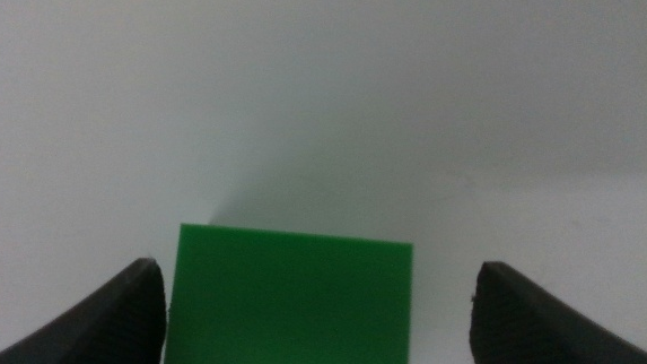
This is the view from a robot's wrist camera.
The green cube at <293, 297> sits 14mm from the gripper's fingertips.
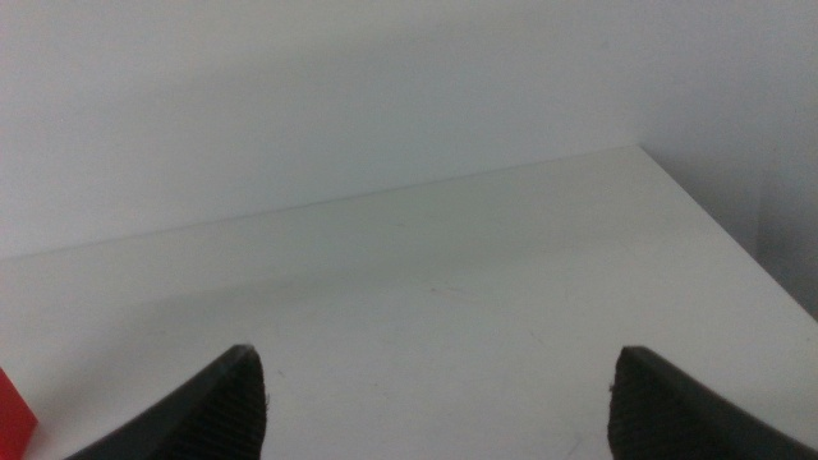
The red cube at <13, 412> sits 391mm from the gripper's fingertips.
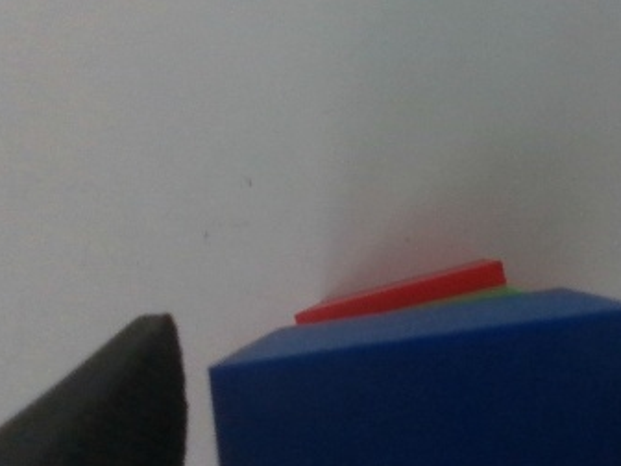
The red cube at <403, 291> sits 122mm from the gripper's fingertips.
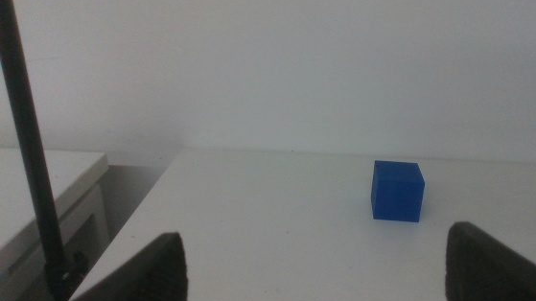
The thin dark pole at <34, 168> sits 423mm from the gripper's fingertips.
